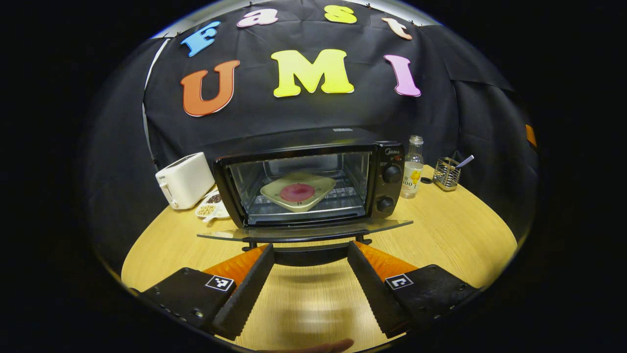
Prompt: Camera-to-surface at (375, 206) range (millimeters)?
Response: 280

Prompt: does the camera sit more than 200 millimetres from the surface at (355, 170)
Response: Yes.

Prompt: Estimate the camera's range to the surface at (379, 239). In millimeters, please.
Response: 270

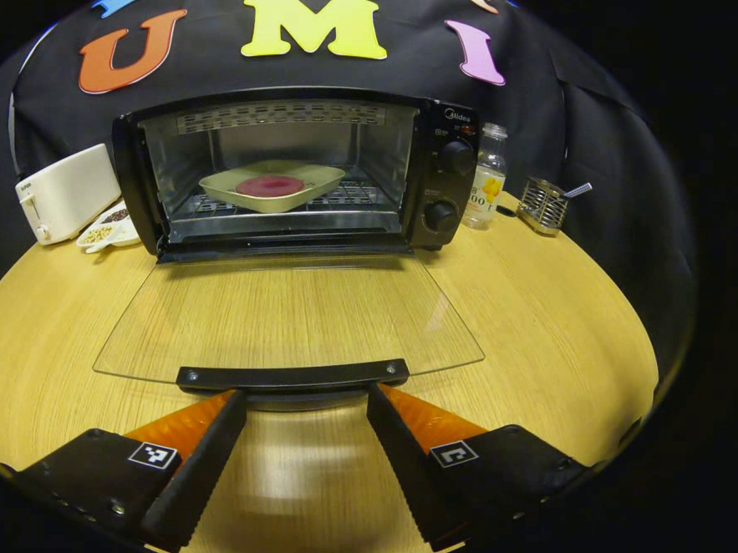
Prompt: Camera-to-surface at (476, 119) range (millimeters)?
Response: 195

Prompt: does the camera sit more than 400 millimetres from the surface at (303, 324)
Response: No.

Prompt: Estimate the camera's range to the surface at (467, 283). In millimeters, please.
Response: 283

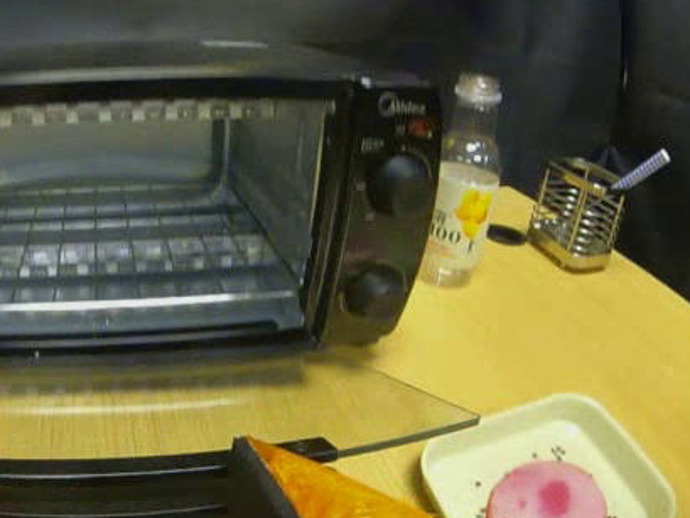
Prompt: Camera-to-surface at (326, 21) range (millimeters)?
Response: 682

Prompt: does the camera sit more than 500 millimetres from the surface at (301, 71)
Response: No.

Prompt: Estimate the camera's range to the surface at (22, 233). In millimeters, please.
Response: 342

